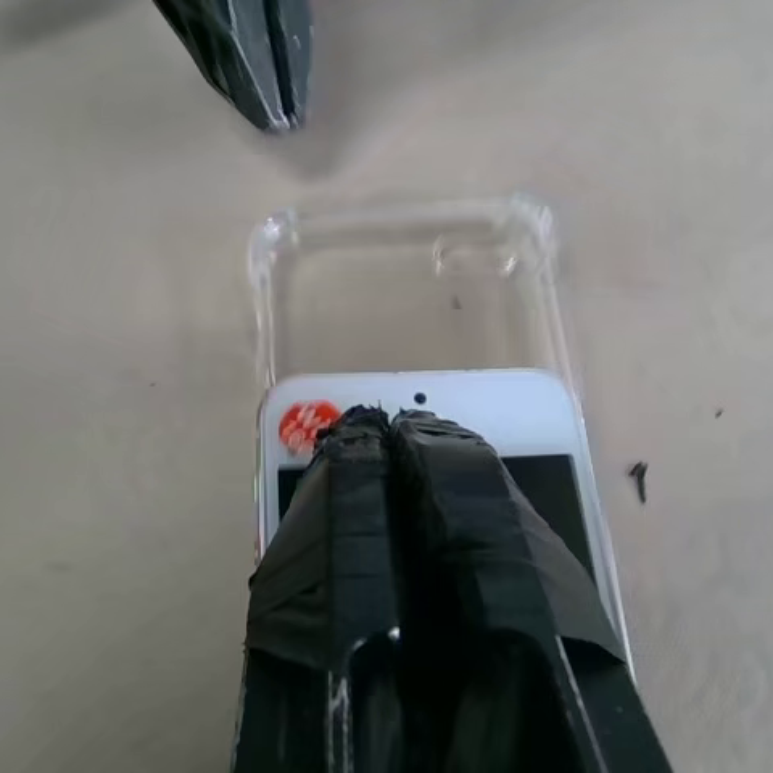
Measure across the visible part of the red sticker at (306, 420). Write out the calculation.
True span ≈ 1.0 cm
Edge pixels: (285, 447), (323, 399)
Span in pixels = √((323 - 285)² + (447 - 399)²) = 61 px
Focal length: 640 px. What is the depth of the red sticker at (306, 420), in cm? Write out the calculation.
Depth = focal length · true span / span in pixels = 640 · 1.0 / 61 = 10.5 cm
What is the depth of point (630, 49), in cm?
14.1
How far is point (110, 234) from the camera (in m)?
0.132
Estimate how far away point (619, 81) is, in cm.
13.8
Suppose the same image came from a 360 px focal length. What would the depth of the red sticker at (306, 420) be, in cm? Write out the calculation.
Depth = focal length · true span / span in pixels = 360 · 1.0 / 61 = 5.9 cm
